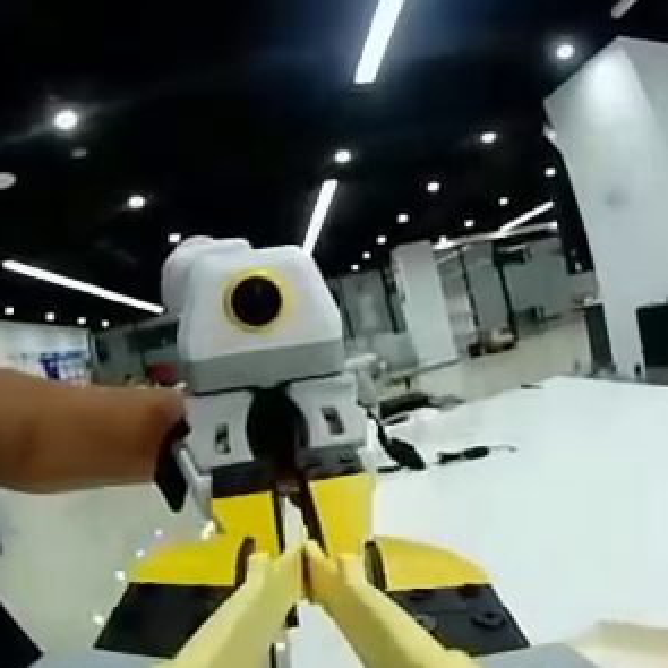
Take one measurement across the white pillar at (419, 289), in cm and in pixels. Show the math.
Physical span ≈ 151.6 cm
Edge pixels: (408, 244), (438, 363)
Span in pixels = √((438 − 408)² + (363 − 244)²) = 123 px
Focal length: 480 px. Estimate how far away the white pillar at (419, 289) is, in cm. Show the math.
Depth = focal length × physical span ÷ span in pixels = 480 × 151.6 ÷ 123 = 591.6 cm
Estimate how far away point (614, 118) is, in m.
2.442
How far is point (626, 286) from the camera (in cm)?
277.3
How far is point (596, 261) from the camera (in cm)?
306.9
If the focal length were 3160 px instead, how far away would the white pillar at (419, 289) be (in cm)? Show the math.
Depth = focal length × physical span ÷ span in pixels = 3160 × 151.6 ÷ 123 = 3894.8 cm
